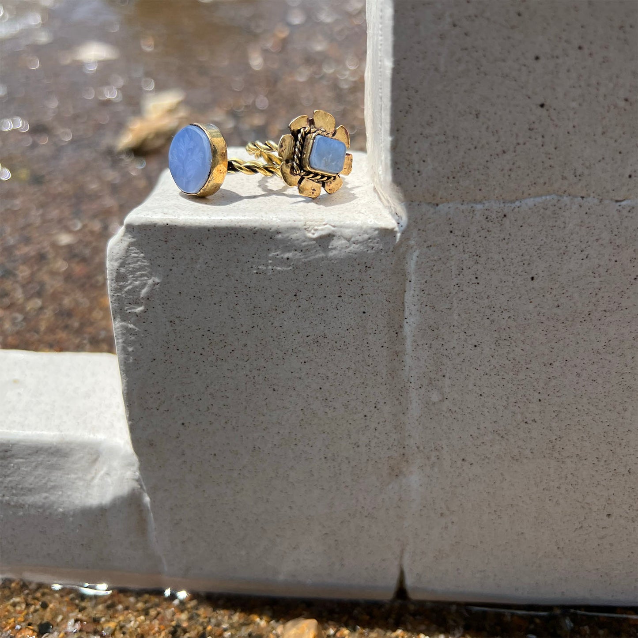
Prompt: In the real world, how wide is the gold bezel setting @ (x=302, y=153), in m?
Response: 0.019 m

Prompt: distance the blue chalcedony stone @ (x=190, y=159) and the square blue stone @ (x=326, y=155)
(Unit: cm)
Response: 3.0 cm

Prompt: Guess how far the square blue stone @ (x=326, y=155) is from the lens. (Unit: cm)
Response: 21.9 cm

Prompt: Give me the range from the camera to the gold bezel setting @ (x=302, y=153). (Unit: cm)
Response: 22.0 cm

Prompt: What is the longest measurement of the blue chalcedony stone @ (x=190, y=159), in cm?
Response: 1.5 cm

